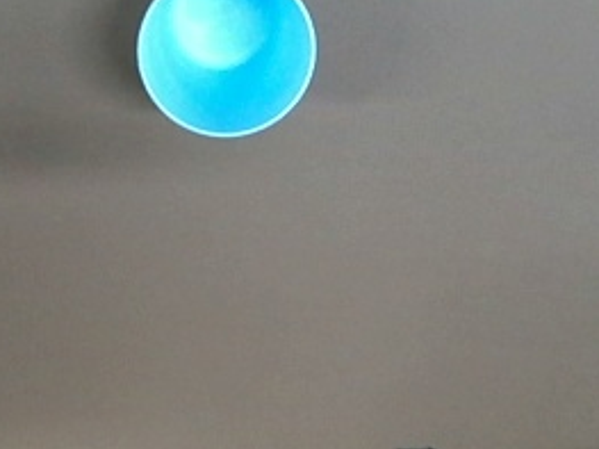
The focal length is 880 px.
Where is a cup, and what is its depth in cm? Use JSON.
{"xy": [228, 42], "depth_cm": 45.0}
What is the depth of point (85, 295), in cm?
50.4
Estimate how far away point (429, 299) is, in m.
0.51
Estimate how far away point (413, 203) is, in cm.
48.7
